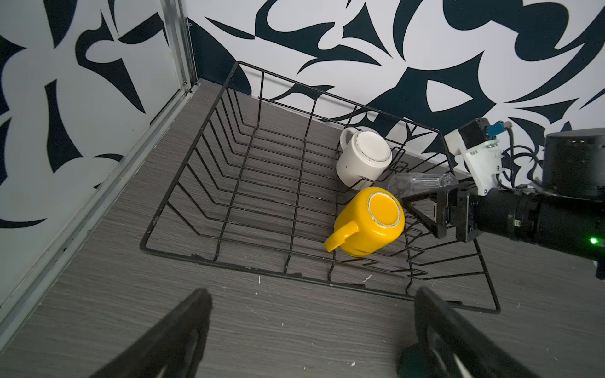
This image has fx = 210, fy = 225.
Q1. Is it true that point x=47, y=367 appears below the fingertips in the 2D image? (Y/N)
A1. Y

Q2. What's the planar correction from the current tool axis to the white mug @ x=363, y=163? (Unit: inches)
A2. right 3.8 in, down 2.0 in

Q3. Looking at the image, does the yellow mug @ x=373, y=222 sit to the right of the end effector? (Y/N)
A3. Y

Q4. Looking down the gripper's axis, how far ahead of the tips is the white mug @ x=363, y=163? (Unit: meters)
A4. about 0.280 m

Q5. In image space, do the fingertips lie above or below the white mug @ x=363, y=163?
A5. below

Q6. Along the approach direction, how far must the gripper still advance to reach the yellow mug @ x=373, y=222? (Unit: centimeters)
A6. about 16.8 cm

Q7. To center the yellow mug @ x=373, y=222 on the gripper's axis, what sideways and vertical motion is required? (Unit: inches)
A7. right 3.4 in, down 3.3 in

